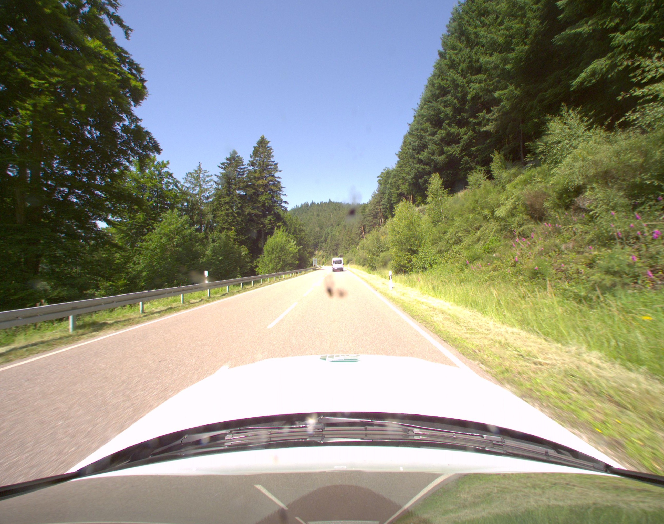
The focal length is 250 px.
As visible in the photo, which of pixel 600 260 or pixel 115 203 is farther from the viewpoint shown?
pixel 115 203

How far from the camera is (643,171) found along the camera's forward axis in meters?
6.94

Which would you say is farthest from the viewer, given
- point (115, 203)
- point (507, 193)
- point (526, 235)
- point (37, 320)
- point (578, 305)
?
point (115, 203)

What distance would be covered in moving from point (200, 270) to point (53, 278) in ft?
25.4

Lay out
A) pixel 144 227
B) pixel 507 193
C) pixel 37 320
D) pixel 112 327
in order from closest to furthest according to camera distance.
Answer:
pixel 37 320, pixel 112 327, pixel 507 193, pixel 144 227

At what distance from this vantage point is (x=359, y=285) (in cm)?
1669

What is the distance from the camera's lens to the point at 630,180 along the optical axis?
7.20m

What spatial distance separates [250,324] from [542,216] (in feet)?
43.5

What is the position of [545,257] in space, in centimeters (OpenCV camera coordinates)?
(687, -11, 816)

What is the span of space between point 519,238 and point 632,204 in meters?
4.58

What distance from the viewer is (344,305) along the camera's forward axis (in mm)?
9097

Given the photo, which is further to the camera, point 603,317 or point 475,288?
point 475,288

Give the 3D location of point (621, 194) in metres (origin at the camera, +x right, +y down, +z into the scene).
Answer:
(9.17, -2.12, 7.99)

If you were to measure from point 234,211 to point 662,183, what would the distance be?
151ft

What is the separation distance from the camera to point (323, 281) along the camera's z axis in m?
20.8

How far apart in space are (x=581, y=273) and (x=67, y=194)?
74.7 ft

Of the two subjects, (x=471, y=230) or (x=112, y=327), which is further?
(x=471, y=230)

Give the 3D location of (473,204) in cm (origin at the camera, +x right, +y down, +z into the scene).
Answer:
(949, -387, 1727)

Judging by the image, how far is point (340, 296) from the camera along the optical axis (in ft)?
37.2

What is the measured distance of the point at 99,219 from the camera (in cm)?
1614

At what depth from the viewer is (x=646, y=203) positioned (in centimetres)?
638

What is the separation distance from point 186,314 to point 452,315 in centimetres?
806

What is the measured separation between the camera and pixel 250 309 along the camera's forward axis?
8636mm
